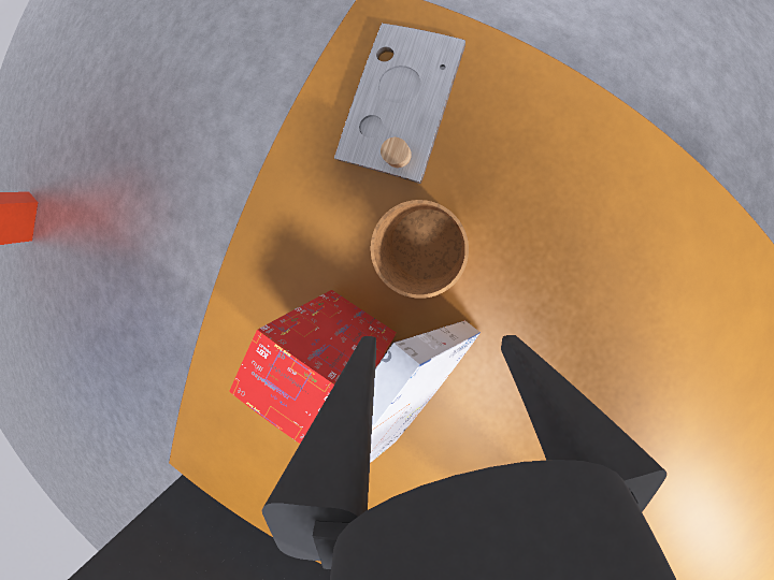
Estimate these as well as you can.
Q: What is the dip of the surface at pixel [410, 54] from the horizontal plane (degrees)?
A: 0
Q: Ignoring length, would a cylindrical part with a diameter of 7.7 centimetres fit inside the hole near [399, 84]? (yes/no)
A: No
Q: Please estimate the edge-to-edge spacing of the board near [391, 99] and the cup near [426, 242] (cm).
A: 2.2
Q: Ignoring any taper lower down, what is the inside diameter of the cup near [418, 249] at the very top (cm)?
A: 6.8
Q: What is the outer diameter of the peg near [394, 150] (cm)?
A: 2.5
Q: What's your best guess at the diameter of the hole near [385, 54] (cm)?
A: 1.7
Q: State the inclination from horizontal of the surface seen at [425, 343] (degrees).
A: 90
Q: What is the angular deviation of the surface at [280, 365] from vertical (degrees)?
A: 90
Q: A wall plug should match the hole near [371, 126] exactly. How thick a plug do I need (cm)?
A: 2.3
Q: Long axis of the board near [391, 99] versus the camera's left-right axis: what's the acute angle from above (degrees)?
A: 72
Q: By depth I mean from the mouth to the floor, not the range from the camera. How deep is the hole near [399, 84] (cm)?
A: 0.3
